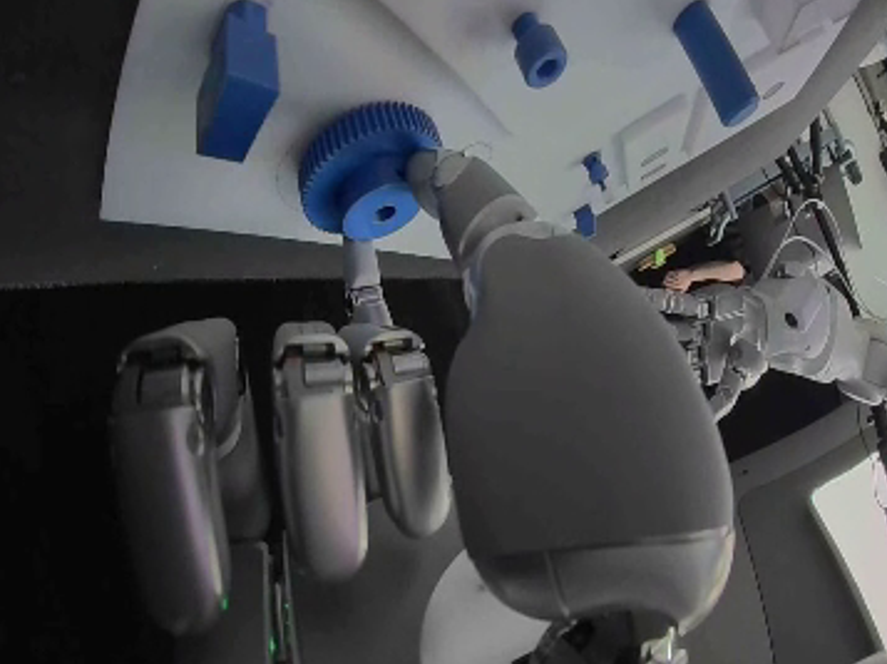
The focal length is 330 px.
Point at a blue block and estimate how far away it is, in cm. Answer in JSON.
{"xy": [239, 80], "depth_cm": 5.2}
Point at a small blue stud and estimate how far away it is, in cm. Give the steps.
Location: (540, 50)
Edge pixels: (520, 14), (553, 81)
Size in pixels = √((553 - 520)² + (81 - 14)²) = 75 px
Physical size ≈ 1.8 cm
Depth = focal length × physical size / size in pixels = 330 × 1.8 / 75 = 7.9 cm
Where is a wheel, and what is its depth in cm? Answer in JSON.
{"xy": [371, 165], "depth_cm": 11.9}
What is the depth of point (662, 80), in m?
0.15
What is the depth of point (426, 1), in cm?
6.6
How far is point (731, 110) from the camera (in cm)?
8.4
